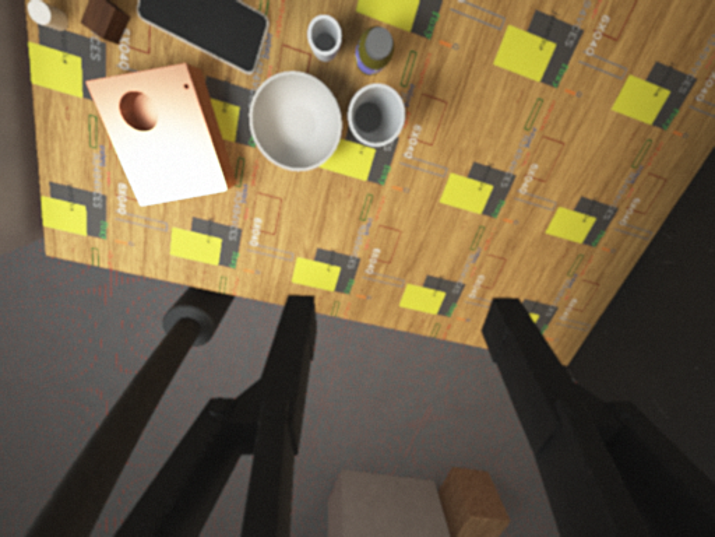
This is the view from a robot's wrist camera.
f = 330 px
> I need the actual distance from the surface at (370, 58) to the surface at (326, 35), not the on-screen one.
0.10 m
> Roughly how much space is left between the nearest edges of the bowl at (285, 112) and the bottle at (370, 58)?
0.05 m
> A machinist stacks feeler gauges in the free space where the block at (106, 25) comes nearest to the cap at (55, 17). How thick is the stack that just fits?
0.04 m
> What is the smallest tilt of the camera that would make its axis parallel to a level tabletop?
66 deg
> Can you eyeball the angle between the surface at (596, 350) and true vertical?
0 deg
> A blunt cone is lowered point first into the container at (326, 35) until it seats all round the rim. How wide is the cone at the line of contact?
0.03 m
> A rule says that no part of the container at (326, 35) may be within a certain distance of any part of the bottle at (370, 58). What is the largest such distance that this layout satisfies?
0.02 m
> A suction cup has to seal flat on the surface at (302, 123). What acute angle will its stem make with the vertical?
0 deg
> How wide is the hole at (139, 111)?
0.05 m
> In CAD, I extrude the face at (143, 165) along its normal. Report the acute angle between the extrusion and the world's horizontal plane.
90 deg
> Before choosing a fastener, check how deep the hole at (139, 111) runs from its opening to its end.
0.03 m
